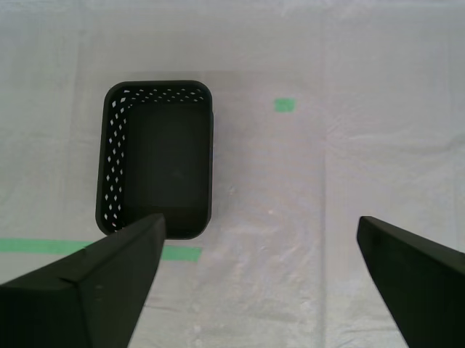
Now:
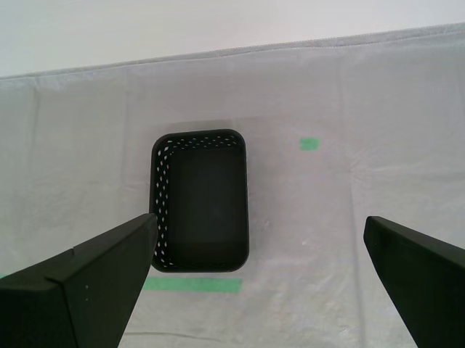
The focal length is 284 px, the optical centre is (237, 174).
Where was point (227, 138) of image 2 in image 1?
[192, 92]
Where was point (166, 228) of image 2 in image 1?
[120, 189]
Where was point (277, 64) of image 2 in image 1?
[255, 11]
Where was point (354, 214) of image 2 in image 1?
[326, 184]
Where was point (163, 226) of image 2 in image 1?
[116, 187]
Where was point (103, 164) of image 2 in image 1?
[50, 115]
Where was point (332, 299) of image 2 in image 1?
[295, 271]
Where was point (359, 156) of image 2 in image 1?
[336, 122]
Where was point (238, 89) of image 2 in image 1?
[210, 37]
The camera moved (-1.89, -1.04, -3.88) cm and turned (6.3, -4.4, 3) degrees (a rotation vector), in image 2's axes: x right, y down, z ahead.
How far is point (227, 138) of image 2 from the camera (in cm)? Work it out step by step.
Match in image 1: (192, 92)
Lens distortion: small
With the camera's turn undone = (192, 92) rotated by (-6.3, 4.4, -3) degrees = (212, 127)
Disparity in x = 212 - 227 = -15 px
Pixels from centre = 212 - 237 = -25 px
Depth = (focal length × move right - pixels from centre × move ahead) / disparity = (284 × (-1.89) - (-25) × (-3.88)) / (-15) = (-536.76 - 97) / (-15) = -633.76 / (-15) = 42.3 cm
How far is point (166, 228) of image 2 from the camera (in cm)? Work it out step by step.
Match in image 1: (120, 189)
Lens distortion: small
With the camera's turn undone = (120, 189) rotated by (-6.3, 4.4, -3) degrees = (145, 225)
Disparity in x = 145 - 166 = -21 px
Pixels from centre = 145 - 237 = -92 px
Depth = (focal length × move right - pixels from centre × move ahead) / disparity = (284 × (-1.89) - (-92) × (-3.88)) / (-21) = (-536.76 - 356.96) / (-21) = -893.72 / (-21) = 42.6 cm
